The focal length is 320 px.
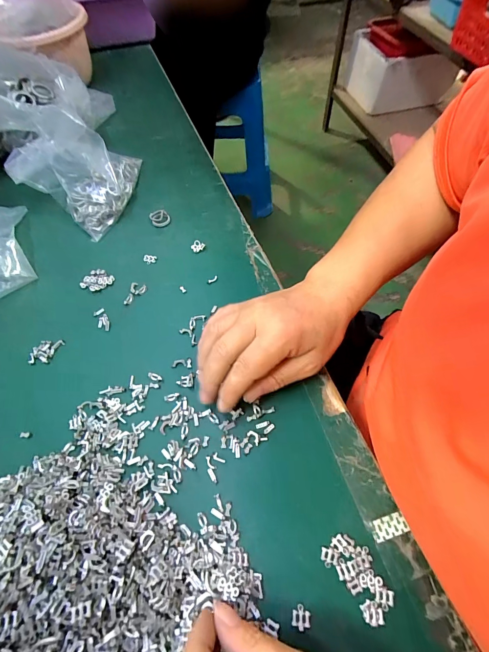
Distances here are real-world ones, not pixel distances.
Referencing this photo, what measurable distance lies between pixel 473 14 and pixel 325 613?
1.16 meters

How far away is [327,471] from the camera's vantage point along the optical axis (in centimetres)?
24.4

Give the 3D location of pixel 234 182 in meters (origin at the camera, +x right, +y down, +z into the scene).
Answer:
(-0.041, -0.596, 1.335)

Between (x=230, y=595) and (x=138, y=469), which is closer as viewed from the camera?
(x=230, y=595)

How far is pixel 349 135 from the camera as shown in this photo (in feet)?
5.19

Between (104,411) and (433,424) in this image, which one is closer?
(433,424)

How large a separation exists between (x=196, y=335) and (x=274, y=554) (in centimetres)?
18.1

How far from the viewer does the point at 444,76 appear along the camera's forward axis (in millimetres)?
1218

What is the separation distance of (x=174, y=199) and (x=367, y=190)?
1334 mm

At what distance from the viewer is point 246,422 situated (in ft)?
0.85

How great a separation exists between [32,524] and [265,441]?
0.17 meters

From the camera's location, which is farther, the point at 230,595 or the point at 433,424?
the point at 230,595

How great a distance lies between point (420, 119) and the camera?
1.38m

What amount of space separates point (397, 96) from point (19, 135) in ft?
4.56

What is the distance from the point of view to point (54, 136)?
1.238ft

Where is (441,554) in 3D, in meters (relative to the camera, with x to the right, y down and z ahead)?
(0.102, 0.118, 0.167)

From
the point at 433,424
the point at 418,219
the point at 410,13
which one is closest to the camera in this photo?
the point at 433,424

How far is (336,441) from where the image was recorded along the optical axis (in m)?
0.25

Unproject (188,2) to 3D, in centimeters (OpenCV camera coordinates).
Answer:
(-12.2, -70.6, 70.4)

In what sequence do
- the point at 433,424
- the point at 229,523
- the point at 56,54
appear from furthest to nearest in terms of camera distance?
the point at 56,54 → the point at 229,523 → the point at 433,424

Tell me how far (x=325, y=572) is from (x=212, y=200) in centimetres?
37.8

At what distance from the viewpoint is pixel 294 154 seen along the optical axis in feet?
5.18

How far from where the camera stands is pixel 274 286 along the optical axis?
1.091ft
